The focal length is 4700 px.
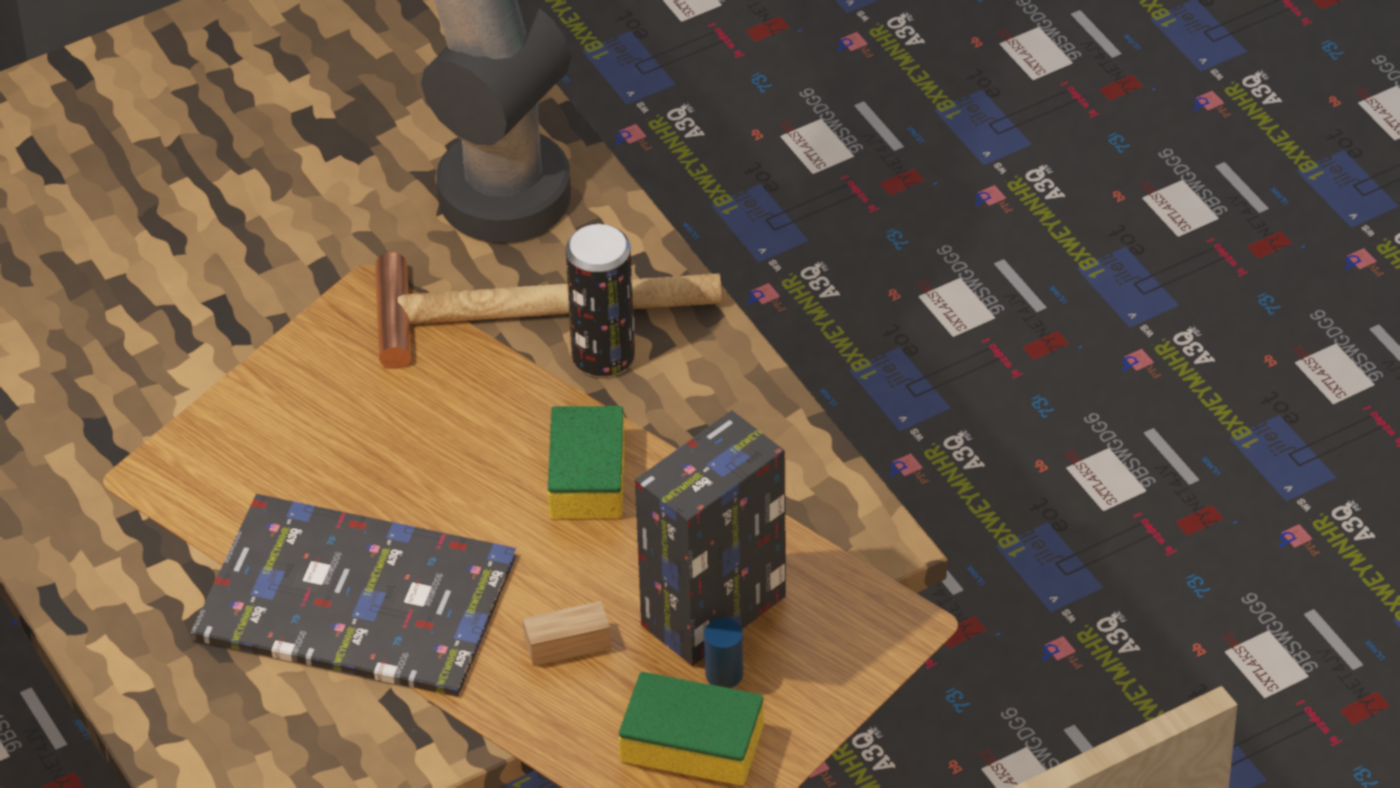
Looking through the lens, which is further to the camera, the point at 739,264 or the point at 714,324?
the point at 739,264

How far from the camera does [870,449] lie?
4.64m

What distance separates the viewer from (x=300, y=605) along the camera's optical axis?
3.72 metres

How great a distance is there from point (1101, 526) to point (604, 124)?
0.75 m

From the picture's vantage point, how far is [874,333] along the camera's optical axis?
4752 mm

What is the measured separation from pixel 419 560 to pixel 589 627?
163 mm

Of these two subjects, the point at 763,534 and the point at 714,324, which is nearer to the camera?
the point at 763,534

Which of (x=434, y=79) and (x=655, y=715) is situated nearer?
(x=655, y=715)

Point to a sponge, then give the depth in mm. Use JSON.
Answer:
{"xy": [691, 728], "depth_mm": 3595}

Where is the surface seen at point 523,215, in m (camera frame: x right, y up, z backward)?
(-0.149, 0.151, -3.982)

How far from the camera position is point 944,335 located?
186.96 inches

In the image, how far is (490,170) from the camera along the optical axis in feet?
13.03

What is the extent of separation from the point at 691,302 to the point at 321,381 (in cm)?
31.6

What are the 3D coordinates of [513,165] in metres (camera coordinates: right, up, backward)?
(-0.157, 0.193, -3.969)

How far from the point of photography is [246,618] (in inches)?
146.13

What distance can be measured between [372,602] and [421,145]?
529mm

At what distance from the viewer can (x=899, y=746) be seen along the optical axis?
4.39m

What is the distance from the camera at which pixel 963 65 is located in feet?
16.46
